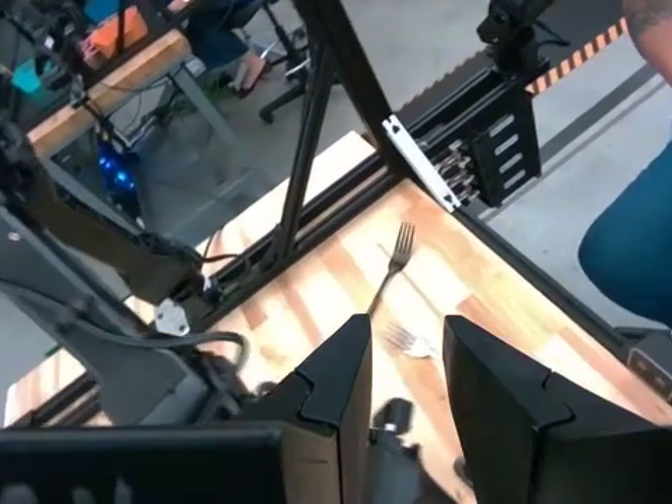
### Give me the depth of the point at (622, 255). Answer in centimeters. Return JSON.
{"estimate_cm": 61.9}

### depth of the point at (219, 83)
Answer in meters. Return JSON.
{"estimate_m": 2.886}

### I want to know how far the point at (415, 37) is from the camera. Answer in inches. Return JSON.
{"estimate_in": 98.8}

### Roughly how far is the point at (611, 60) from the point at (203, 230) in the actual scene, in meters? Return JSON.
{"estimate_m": 1.853}

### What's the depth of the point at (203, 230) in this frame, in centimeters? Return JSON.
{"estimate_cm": 209.2}

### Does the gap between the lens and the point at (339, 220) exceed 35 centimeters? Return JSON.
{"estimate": true}

